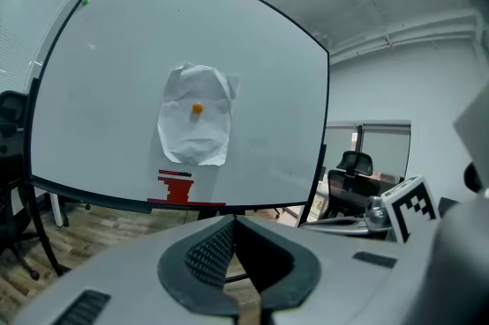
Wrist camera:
Input: Determine whether the paper at pixel [192, 138] is wider than 9 centimetres. Return a boolean.
Output: True
Input: the depth at the paper at pixel [192, 138]?
Output: 36.7 centimetres
